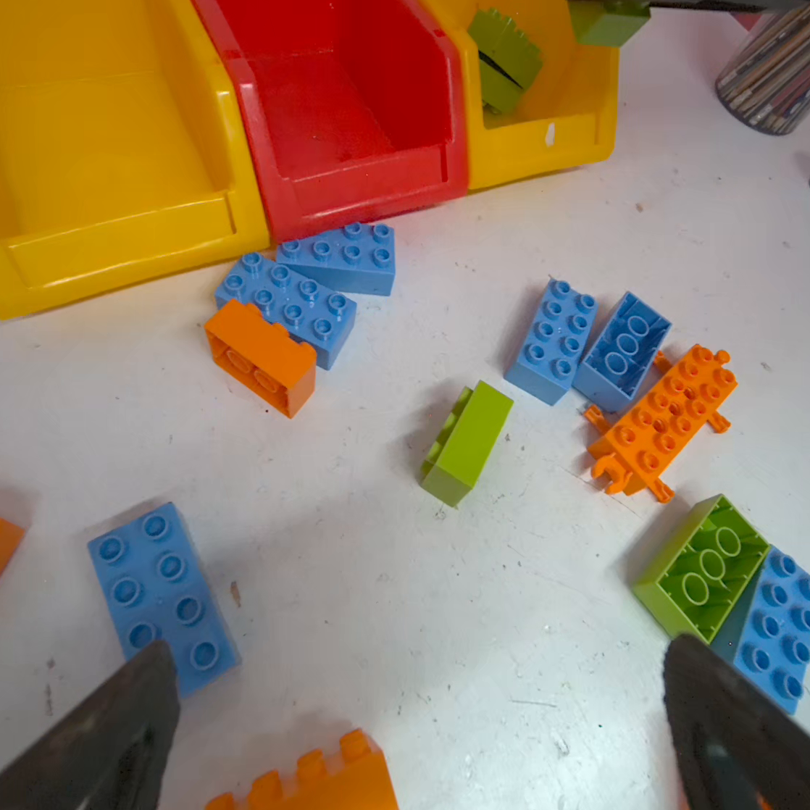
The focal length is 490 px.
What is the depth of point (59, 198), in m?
0.262
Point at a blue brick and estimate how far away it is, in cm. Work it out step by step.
Position in the image: (145, 561)
Opposite edges: (125, 524), (196, 689)
Span in the image = sqrt((196 - 125)^2 + (689 - 524)^2) = 180 px
True span ≈ 6.4 cm
Depth = focal length * true span / span in the image = 490 * 6.4 / 180 = 17.4 cm
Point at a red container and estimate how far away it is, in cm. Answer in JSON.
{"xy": [338, 56], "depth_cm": 35.6}
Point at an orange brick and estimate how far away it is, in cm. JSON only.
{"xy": [256, 353], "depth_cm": 21.6}
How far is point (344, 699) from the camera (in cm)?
19.5
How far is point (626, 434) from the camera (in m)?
0.252
